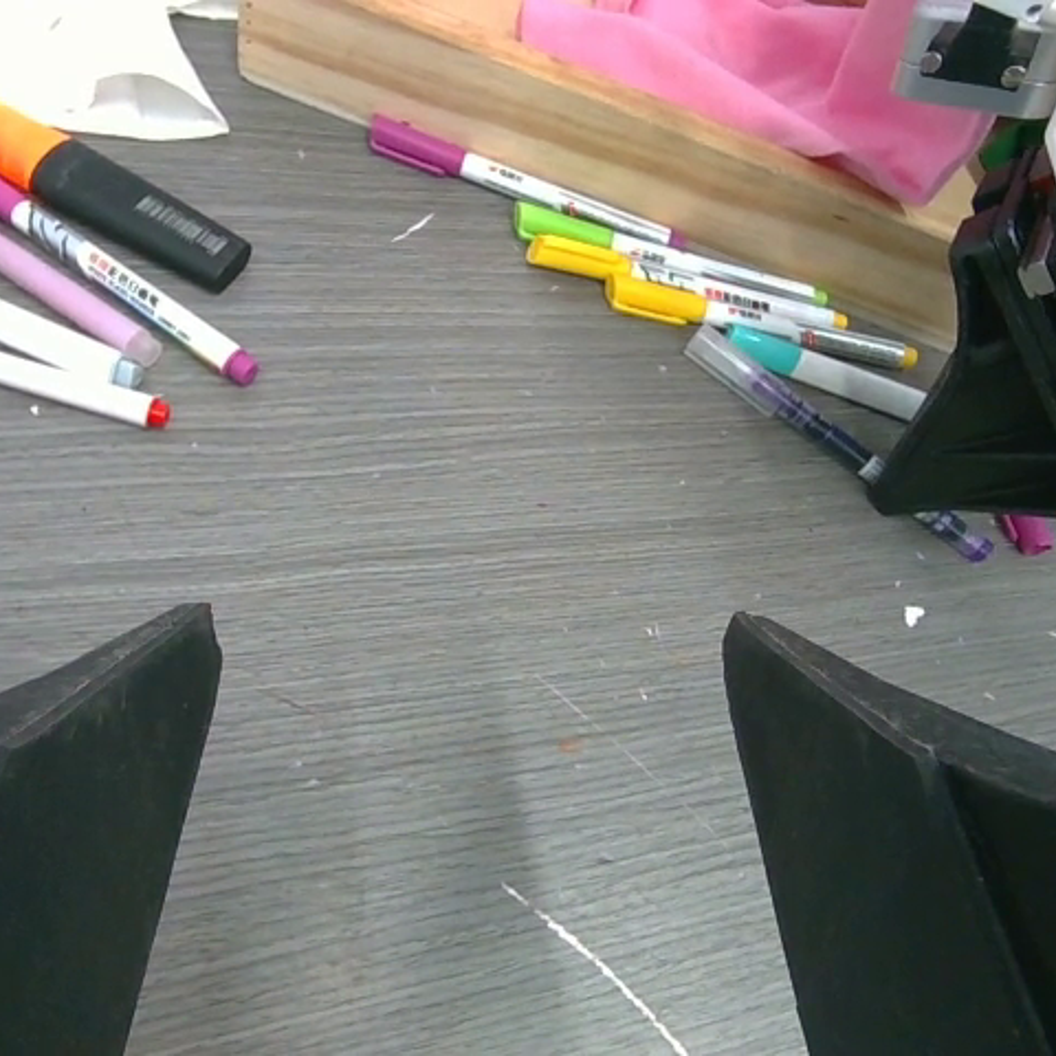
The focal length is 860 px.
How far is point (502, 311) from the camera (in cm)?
33.4
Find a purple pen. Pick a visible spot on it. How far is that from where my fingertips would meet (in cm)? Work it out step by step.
Where the fingertips would meet: at (469, 629), depth ≈ 14.9 cm
Purple pen: at (397, 141), depth ≈ 35.4 cm
Ahead = object depth − fingertip depth = 35.4 − 14.9 = 20.5 cm
Right of the fingertips ≈ -3.3 cm
Down from the fingertips ≈ -17.8 cm
Straight-line distance = √(ahead² + right² + down²) = √(20.5² + (-3.3)² + (-17.8)²) = 27.3 cm
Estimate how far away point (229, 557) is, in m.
0.259
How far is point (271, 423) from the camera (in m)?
0.285
